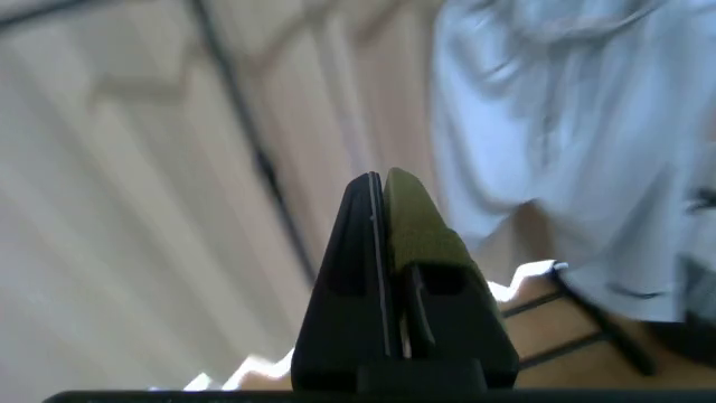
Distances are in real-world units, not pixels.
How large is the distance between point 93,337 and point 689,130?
137.3 centimetres

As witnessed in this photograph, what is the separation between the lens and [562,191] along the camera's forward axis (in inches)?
27.93

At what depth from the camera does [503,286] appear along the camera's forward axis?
1200mm

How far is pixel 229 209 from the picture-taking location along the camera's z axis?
871 mm

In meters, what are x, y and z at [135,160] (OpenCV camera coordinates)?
(-0.434, -0.074, 0.722)

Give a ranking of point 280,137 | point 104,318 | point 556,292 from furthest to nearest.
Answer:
point 556,292 → point 104,318 → point 280,137

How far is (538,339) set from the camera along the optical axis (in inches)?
42.75

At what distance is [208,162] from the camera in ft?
2.599

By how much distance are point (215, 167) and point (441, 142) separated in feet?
1.652

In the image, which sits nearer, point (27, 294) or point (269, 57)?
point (269, 57)

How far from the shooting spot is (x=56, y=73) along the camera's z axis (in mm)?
634

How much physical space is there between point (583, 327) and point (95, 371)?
1.443 m

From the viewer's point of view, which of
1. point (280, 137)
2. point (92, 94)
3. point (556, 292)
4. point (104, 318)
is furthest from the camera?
point (556, 292)

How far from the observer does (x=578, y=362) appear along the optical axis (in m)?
1.017

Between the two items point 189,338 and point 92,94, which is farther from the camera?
point 189,338

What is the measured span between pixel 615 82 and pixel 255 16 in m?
0.614

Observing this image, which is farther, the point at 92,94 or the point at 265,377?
the point at 265,377

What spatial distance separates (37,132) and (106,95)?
17.0cm

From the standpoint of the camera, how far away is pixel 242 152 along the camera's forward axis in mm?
758

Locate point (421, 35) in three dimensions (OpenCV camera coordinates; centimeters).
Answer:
(12.7, -31.9, 72.1)

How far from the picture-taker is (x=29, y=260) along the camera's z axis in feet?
2.664

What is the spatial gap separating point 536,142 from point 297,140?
0.492m

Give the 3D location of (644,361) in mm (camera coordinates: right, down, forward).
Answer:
(770, 436, 974)
